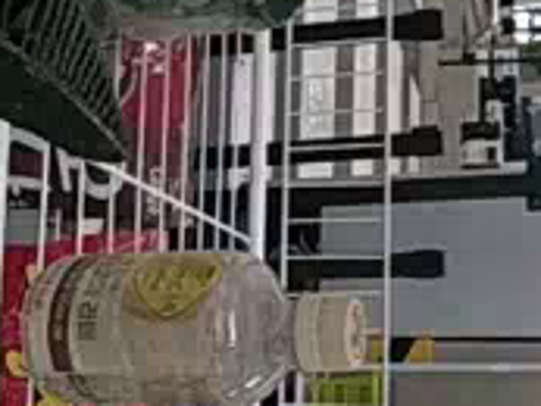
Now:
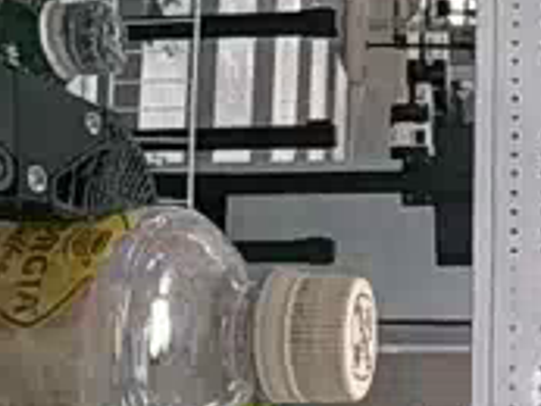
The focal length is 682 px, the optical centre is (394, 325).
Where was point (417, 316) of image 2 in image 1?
[523, 333]
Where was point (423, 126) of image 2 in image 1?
[495, 143]
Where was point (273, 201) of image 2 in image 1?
[374, 211]
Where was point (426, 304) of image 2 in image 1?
[533, 320]
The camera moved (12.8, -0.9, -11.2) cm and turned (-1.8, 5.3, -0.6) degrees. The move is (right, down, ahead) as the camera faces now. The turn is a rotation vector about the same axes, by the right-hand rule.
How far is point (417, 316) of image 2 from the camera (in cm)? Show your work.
In image 1: (523, 333)
Lens distortion: small
With the camera's turn undone = (523, 333) rotated by (1.8, -5.3, 0.6) degrees = (459, 313)
Parallax in x = 459 − 417 = 42 px
Pixels from centre = 459 − 394 = 65 px
Depth = (focal length × move right − pixels from centre × move ahead) ÷ parallax = (682 × 12.8 − 65 × (-11.2)) ÷ 42 = (8729.6 − (-728)) ÷ 42 = 9457.6 ÷ 42 = 225.2 cm
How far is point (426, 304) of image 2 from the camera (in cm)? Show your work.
In image 1: (533, 320)
Lens distortion: small
With the camera's turn undone = (533, 320) rotated by (1.8, -5.3, 0.6) degrees = (469, 300)
Parallax in x = 469 − 426 = 43 px
Pixels from centre = 469 − 394 = 75 px
Depth = (focal length × move right − pixels from centre × move ahead) ÷ parallax = (682 × 12.8 − 75 × (-11.2)) ÷ 43 = (8729.6 − (-840)) ÷ 43 = 9569.6 ÷ 43 = 222.5 cm
